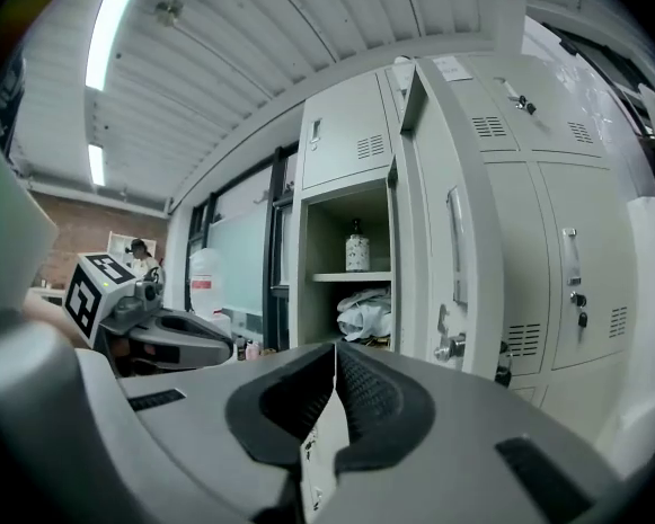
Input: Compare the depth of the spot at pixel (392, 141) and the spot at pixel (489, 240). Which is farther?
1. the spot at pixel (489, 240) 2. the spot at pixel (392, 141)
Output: 2. the spot at pixel (392, 141)
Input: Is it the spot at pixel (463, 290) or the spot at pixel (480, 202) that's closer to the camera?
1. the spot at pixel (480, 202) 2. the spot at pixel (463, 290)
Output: 1. the spot at pixel (480, 202)
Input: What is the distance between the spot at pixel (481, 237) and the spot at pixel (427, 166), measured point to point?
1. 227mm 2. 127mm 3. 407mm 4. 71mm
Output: 2. 127mm
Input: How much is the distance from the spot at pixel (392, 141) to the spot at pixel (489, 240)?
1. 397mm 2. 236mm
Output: 1. 397mm
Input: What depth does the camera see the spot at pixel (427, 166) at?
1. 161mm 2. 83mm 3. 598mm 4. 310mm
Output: 1. 161mm
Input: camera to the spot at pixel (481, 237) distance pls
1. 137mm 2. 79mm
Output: 2. 79mm
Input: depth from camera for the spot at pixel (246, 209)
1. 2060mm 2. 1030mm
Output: 1. 2060mm
